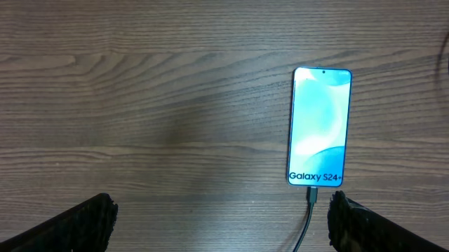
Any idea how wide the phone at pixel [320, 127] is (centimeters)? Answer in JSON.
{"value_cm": 7.5}
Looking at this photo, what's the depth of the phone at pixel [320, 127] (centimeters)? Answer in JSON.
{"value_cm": 30.0}
